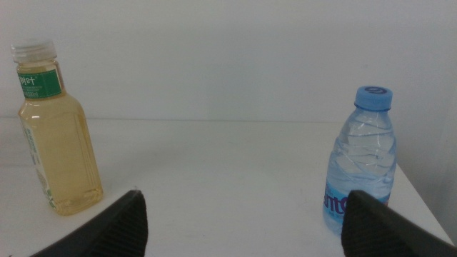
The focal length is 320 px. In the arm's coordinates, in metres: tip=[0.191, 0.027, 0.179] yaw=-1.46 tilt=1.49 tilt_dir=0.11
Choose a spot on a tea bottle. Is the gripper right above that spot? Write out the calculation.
Tea bottle: pixel (58, 135)
Where the gripper would land: below the image
Offset right in the image ≈ -0.193 m
Offset up in the image ≈ 0.222 m
Image right, in the arm's axes = (cos(yaw), sin(yaw)) = (cos(-1.46), sin(-1.46)) = (0.111, -0.994)
Image up, in the arm's axes = (-sin(yaw), cos(yaw)) = (0.994, 0.111)
Move = offset right · image right + offset up · image up = -0.193 · (0.111, -0.994) + 0.222 · (0.994, 0.111) = (0.199, 0.216) m
New position = tip + move = (0.191, 0.027) + (0.199, 0.216) = (0.390, 0.243) m
Distance to move = √(0.199² + 0.216²) = 0.294 m
Lined up (within 0.02 m)? 0.294 ≥ 0.02, so no
